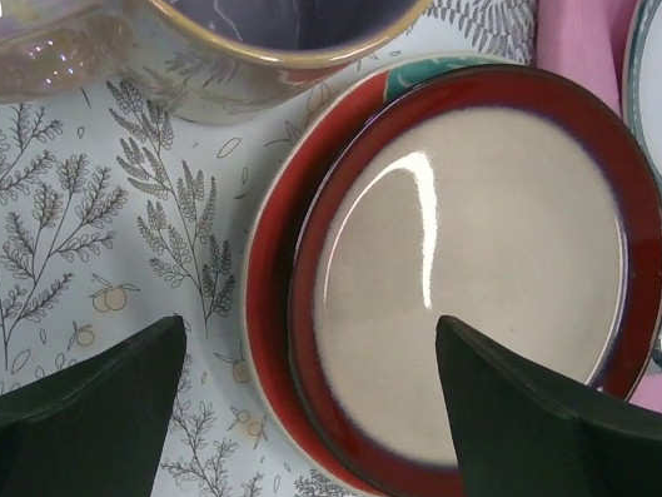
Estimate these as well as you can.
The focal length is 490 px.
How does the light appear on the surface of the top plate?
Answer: As a bright, glossy, curved reflection
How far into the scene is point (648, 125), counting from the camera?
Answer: Roughly 285 mm.
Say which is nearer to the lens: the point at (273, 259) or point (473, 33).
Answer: I'd say the point at (273, 259).
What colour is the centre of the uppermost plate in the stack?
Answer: Cream or beige
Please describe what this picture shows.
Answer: Two dark gripper fingers are positioned over stacked plates on a botanical-patterned surface, with a shiny cup-like vessel and some pink material nearby.
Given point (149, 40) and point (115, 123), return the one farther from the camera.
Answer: Point (115, 123) is farther.
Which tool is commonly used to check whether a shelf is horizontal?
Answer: A spirit level
